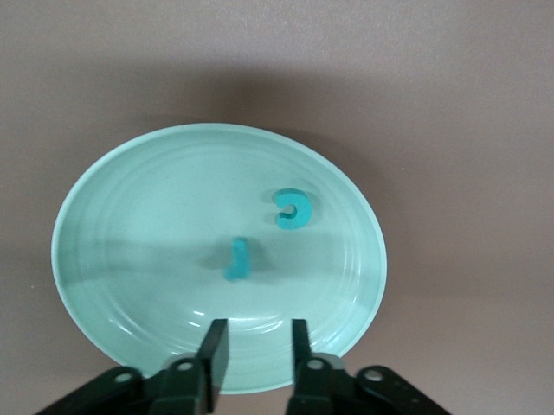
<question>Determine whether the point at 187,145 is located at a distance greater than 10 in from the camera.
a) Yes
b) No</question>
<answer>b</answer>
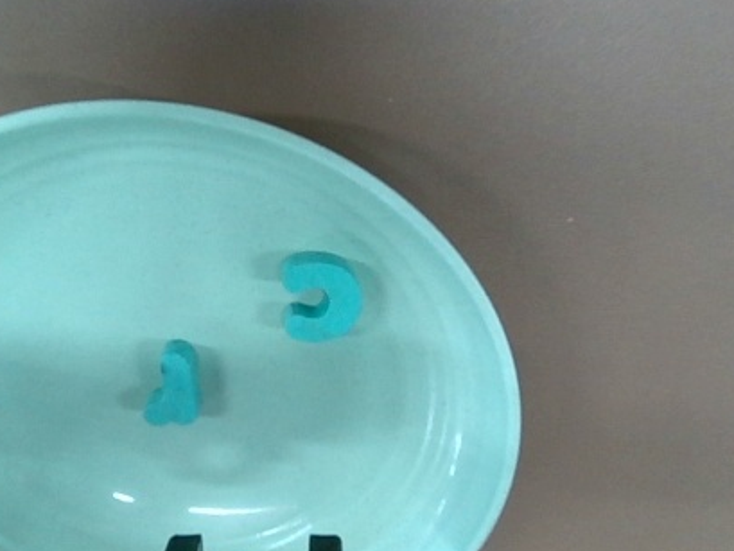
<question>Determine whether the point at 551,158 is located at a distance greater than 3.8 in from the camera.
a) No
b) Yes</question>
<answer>b</answer>
